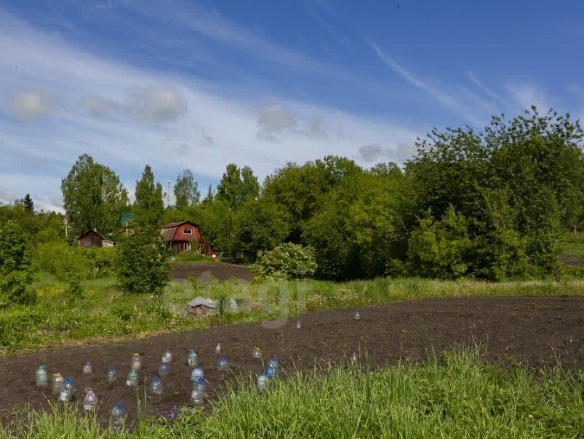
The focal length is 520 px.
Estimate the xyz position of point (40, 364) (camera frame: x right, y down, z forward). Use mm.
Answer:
(-3061, 1764, 6046)

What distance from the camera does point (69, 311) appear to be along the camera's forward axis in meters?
9.71

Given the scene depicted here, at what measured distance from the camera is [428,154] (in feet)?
76.6

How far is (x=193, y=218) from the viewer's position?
61.3 m

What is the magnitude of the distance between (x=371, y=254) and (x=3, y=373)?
22.2 metres

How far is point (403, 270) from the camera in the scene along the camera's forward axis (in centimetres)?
2263

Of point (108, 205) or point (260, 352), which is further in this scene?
point (108, 205)

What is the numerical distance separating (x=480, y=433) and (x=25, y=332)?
7.04m

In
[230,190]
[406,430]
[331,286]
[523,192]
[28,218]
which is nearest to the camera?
[406,430]

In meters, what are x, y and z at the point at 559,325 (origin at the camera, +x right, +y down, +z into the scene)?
(4.02, 1.60, 8.36)

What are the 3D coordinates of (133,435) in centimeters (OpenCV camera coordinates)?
(-109, 149, 348)

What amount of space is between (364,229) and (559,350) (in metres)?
20.0

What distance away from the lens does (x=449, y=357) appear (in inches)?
200

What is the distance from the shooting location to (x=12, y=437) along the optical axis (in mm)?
3377

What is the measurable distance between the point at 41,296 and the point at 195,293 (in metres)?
3.80

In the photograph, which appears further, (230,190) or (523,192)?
(230,190)

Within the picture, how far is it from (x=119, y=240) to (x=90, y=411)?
11.5 metres

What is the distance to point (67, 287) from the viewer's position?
14247 mm

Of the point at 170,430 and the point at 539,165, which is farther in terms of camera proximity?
the point at 539,165

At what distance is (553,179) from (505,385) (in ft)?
62.0

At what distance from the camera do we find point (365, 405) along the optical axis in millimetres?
3684

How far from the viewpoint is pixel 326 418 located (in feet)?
11.2

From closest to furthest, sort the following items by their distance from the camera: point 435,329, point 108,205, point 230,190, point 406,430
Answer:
point 406,430 → point 435,329 → point 108,205 → point 230,190
